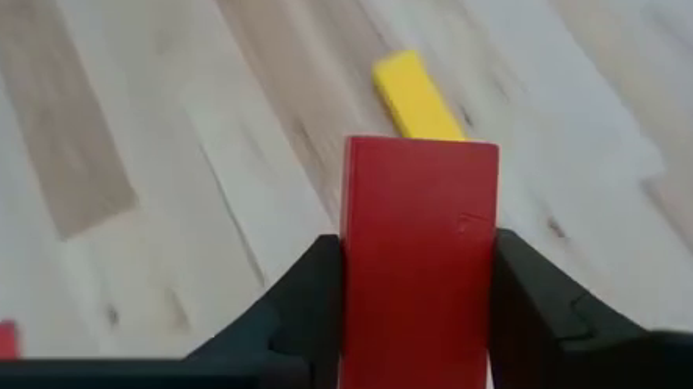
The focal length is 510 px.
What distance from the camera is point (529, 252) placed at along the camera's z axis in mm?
91

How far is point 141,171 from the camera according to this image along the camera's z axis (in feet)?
0.936

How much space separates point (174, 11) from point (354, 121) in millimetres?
136

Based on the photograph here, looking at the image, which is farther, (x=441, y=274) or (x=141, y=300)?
(x=141, y=300)

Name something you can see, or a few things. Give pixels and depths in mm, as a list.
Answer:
- yellow bar (416, 99): 270 mm
- red block (416, 285): 93 mm

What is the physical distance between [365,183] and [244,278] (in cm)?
18.5

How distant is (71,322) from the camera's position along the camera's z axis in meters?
0.260

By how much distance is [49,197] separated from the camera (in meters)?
0.286

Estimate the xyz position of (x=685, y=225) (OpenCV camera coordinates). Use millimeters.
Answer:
(178, 16, 263)

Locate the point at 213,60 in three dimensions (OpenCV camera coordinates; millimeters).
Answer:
(-80, -81, 301)

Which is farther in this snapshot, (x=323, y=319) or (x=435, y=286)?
(x=435, y=286)

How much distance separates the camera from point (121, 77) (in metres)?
0.302

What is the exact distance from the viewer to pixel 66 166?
0.952 ft

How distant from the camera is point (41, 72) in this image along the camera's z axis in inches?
12.06

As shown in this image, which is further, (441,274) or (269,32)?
(269,32)

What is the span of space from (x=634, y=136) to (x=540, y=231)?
77 mm

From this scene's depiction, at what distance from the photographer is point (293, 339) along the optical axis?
6.3cm

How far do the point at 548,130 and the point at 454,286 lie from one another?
0.212m
